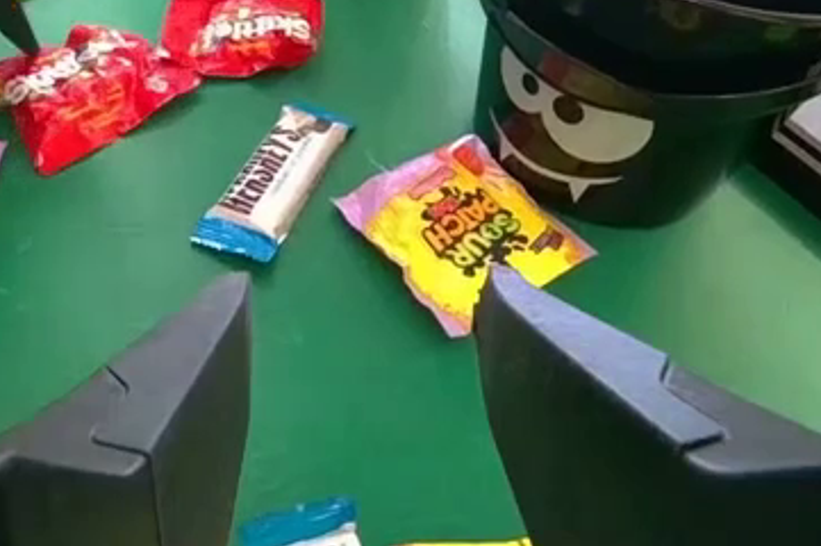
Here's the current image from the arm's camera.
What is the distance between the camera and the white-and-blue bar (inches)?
approx. 11.9in
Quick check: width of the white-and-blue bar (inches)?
approx. 1.2in
